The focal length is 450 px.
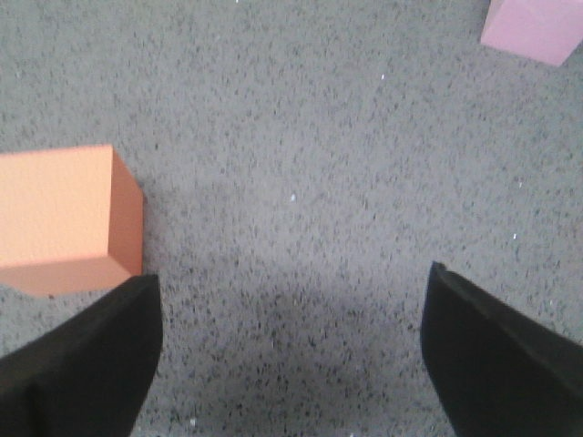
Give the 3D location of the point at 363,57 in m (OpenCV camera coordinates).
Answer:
(0.054, -0.107, 0.341)

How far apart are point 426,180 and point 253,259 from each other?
0.413ft

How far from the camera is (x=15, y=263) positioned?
0.662 ft

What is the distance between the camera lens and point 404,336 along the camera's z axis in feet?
0.83

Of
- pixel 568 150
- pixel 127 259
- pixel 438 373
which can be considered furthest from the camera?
pixel 568 150

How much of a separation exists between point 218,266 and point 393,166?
13.4 cm

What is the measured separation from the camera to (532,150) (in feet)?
1.02

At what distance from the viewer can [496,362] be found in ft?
0.26

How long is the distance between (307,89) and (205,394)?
21.1cm

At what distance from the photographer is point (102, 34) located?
1.120 feet

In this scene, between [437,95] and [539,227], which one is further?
[437,95]

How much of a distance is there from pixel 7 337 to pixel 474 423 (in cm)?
25.1

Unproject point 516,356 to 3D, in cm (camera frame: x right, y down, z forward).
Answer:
(3.7, 2.6, 7.5)

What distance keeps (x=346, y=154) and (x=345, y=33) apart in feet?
0.36

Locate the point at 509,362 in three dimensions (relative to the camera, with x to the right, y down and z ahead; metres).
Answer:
(0.037, 0.028, 0.077)

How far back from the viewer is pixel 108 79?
1.060 feet

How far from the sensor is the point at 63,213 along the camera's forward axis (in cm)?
21.3

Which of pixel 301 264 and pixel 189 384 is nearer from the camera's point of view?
pixel 189 384

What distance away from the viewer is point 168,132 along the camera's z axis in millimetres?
306

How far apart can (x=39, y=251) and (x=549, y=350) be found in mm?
205

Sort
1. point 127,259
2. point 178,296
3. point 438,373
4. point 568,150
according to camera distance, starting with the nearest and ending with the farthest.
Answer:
point 438,373
point 127,259
point 178,296
point 568,150

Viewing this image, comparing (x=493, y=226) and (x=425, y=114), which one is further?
(x=425, y=114)

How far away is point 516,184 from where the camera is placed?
29.9cm
